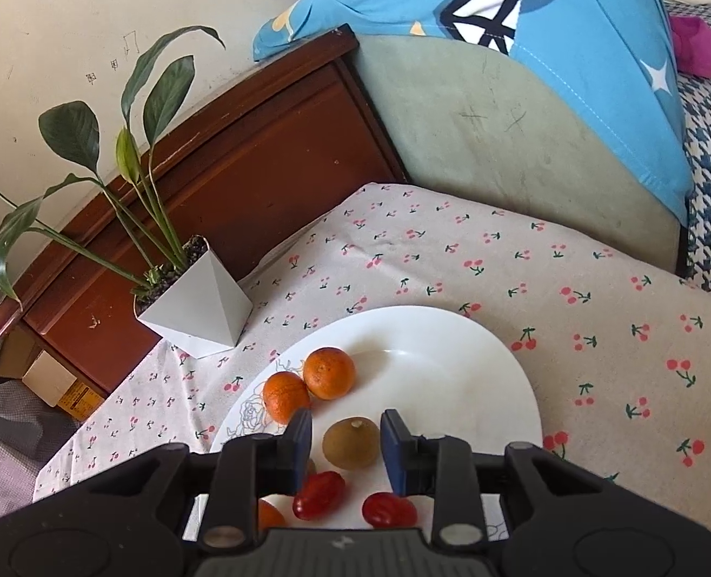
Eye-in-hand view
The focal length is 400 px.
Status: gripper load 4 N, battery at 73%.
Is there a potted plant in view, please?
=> Yes, there is.
Is the spot at x=352, y=441 further away from the camera than the point at x=437, y=208?
=> nope
How do the point at x=591, y=159 and the point at x=364, y=430 compare, which is closer to the camera?
=> the point at x=364, y=430
How far into the scene is the point at x=650, y=109, counting from the camera (meters)?
=> 0.174 m
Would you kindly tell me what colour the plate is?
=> The plate is mainly white.
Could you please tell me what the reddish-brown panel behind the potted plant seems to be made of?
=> It seems to be wood.
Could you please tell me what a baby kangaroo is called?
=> A joey.
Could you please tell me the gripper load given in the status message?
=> The gripper load is 4 N.
distance camera the point at x=252, y=377
Report lengths in meters.
=> 0.306 m
